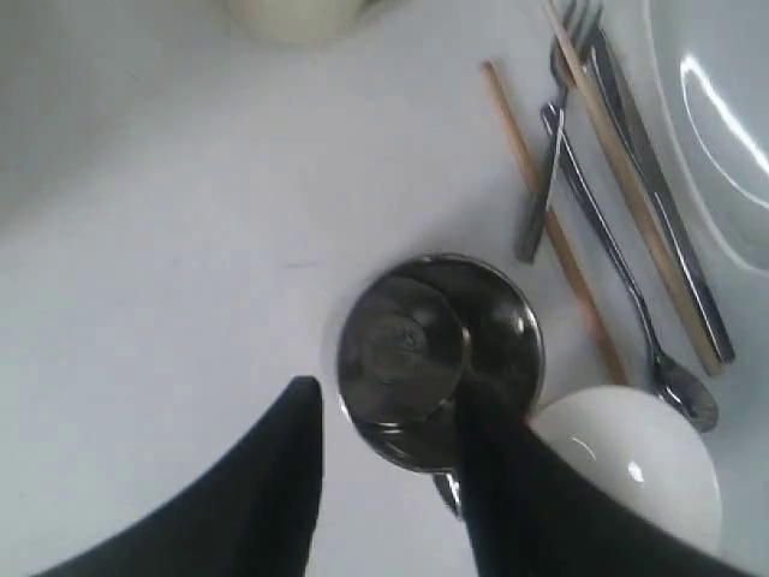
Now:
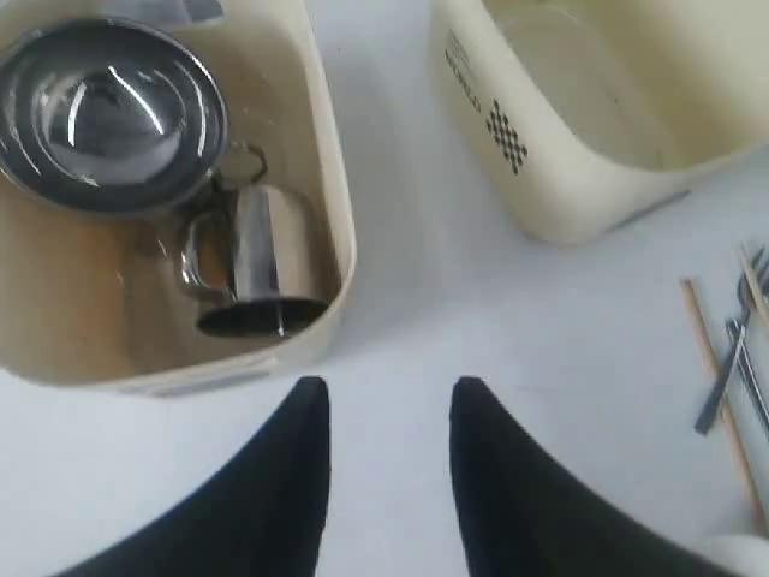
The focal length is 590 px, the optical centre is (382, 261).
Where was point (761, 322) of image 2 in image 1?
[582, 101]
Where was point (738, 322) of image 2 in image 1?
[555, 107]
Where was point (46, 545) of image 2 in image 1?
out of view
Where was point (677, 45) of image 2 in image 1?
out of view
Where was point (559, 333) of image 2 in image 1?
[332, 175]
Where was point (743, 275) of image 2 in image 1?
[555, 41]
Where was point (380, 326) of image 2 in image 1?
[54, 228]
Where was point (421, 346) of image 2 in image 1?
[130, 243]
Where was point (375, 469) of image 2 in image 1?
[96, 439]
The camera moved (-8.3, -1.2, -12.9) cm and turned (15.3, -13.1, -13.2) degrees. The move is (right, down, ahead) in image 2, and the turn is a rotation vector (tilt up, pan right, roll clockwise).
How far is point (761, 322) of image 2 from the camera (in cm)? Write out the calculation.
In image 1: (582, 101)
Lens distortion: small
Without the rotation = (582, 101) rotated by (-15.3, 13.1, 13.2) degrees = (756, 323)
Parallax in x = 756 − 761 = -5 px, too small to triangulate
Depth ≈ 43.8 cm
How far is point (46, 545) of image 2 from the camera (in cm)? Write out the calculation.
In image 1: out of view, so can't triangulate
Depth ≈ 36.2 cm
